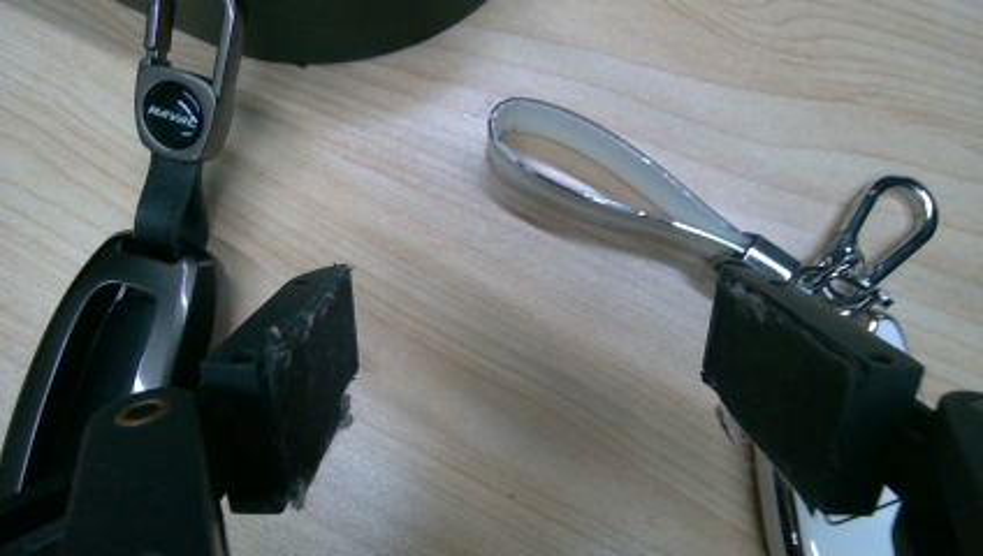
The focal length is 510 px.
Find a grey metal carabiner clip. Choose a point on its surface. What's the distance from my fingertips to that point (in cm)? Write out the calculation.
Where the fingertips would meet: pixel (530, 307), depth ≈ 11.2 cm
Grey metal carabiner clip: pixel (181, 98), depth ≈ 11.9 cm
Ahead = object depth - fingertip depth = 11.9 - 11.2 = 0.7 cm
Right of the fingertips ≈ -8.2 cm
Down from the fingertips ≈ -4.9 cm
Straight-line distance = √(ahead² + right² + down²) = √(0.7² + (-8.2)² + (-4.9)²) = 9.6 cm
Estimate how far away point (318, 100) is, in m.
0.15
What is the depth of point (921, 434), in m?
0.06
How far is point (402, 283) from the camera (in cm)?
14.0
